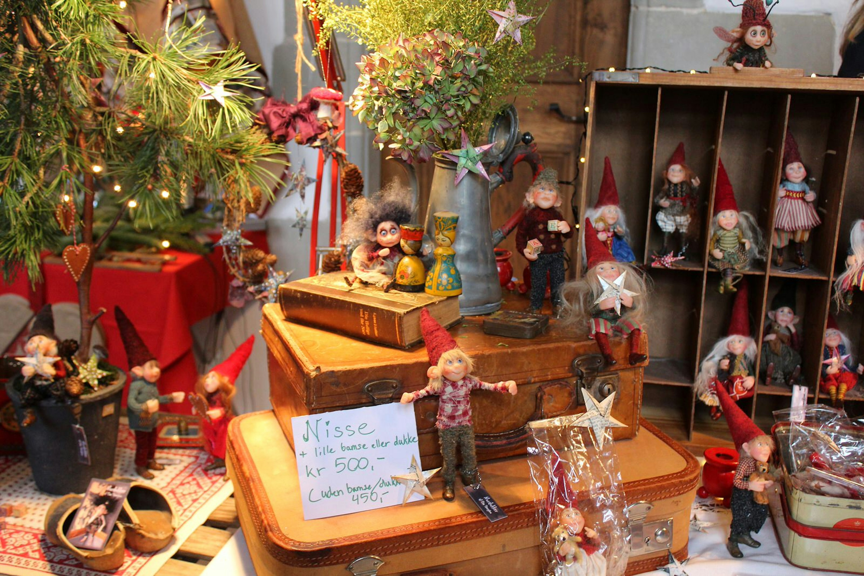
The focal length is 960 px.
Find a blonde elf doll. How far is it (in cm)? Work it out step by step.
Pixel: (607, 300)
Edges: (585, 218), (631, 364)
Span in the image = sqrt((631 - 585)**2 + (364 - 218)**2) = 153 px
Actual span ~ 17.4 cm
Distance from the camera = focal length * actual span / span in the image = 960 * 17.4 / 153 = 109.2 cm
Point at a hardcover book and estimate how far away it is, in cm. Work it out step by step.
Pixel: (364, 308)
Edges: (279, 298), (457, 320)
Span in the image = sqrt((457 - 279)**2 + (320 - 298)**2) = 179 px
Actual span ~ 20.6 cm
Distance from the camera = focal length * actual span / span in the image = 960 * 20.6 / 179 = 110.5 cm
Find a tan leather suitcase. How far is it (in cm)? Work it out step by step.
Pixel: (401, 371)
Edges: (269, 369), (639, 389)
Span in the image = sqrt((639 - 269)**2 + (389 - 369)**2) = 371 px
Actual span ~ 42.1 cm
Distance from the camera = focal length * actual span / span in the image = 960 * 42.1 / 371 = 108.9 cm
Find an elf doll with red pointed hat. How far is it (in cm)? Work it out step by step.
Pixel: (452, 402)
Edges: (428, 310), (452, 500)
Span in the image = sqrt((452 - 428)**2 + (500 - 310)**2) = 192 px
Actual span ~ 20.3 cm
Distance from the camera = focal length * actual span / span in the image = 960 * 20.3 / 192 = 101.5 cm
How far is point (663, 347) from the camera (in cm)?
153.3
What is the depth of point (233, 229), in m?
1.402
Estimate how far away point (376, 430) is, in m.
1.013
